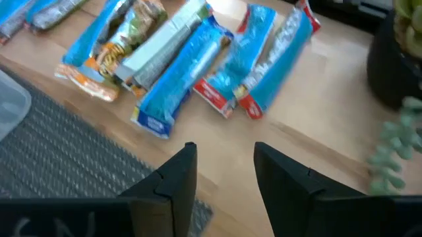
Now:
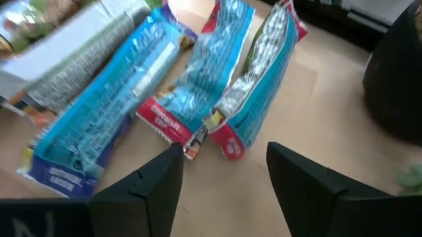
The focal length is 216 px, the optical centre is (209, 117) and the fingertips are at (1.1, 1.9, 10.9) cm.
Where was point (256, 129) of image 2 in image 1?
[270, 99]
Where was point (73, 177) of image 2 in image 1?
[159, 123]
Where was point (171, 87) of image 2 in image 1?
[214, 72]
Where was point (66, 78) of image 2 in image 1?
[153, 68]
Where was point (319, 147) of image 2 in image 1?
[322, 113]
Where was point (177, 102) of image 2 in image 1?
[218, 81]
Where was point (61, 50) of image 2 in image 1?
[150, 51]
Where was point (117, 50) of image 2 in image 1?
[181, 49]
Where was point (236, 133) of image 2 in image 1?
[255, 101]
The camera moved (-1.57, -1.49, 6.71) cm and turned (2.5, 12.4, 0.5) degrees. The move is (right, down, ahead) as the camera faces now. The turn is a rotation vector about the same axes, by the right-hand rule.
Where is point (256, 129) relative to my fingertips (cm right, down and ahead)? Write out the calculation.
Same point in image 1: (270, 99)
Lens distortion: small
Corrected for the turn = (270, 99) rotated by (-2.5, -12.4, -0.5) degrees = (222, 109)
Disparity in x = 222 - 256 = -34 px
Pixels from centre = 222 - 209 = 13 px
Depth = (focal length * move right - pixels from centre * move ahead) / disparity = (216 * (-1.57) - 13 * 6.71) / (-34) = (-339.12 - 87.23) / (-34) = -426.35 / (-34) = 12.5 cm
Right of the camera = (x - centre x) * depth / focal length = (256 - 209) * 12.5 / 216 = 2.7 cm
Down from the camera = (y - centre y) * depth / focal length = (129 - 117) * 12.5 / 216 = 0.7 cm
Offset = (right, down, depth) - fingertips = (2.7, 0.7, 12.5) - (1.1, 1.9, 10.9) = (1.6, -1.2, 1.6) cm
Would the fingertips close on that exact spot? no
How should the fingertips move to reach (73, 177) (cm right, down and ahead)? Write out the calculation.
Same point in image 1: (159, 123)
Lens distortion: small
Corrected for the turn = (159, 123) rotated by (-2.5, -12.4, -0.5) degrees = (106, 134)
Disparity in y = 134 - 177 = -43 px
Pixels from centre = 134 - 117 = 17 px
Depth = (focal length * move down - pixels from centre * move ahead) / disparity = (216 * (-1.49) - 17 * 6.71) / (-43) = (-321.84 - 114.07) / (-43) = -435.91 / (-43) = 10.1 cm
Right of the camera ≈ -6.5 cm
Down from the camera ≈ 2.9 cm
Offset = (right, down, depth) - fingertips = (-6.5, 2.9, 10.1) - (1.1, 1.9, 10.9) = (-7.6, 1.0, -0.8) cm
Would the fingertips close on that exact spot? no
